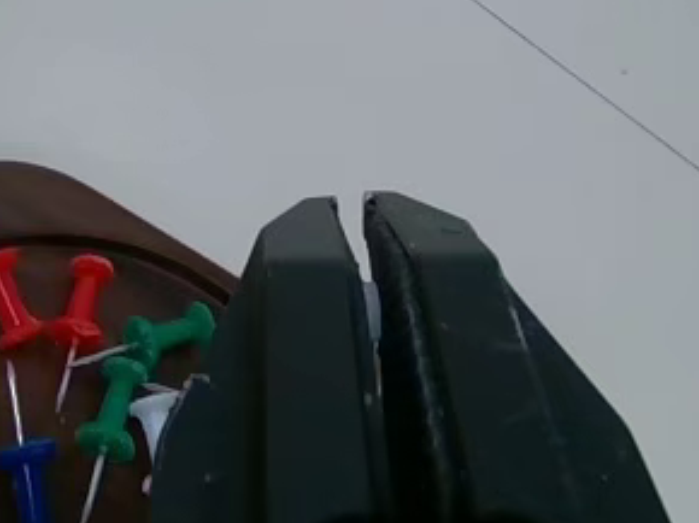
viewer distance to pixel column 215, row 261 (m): 0.183
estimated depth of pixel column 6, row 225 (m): 0.151
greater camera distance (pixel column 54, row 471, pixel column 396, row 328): pixel column 54, row 471
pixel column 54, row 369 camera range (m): 0.151
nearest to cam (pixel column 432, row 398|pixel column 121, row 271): pixel column 432, row 398
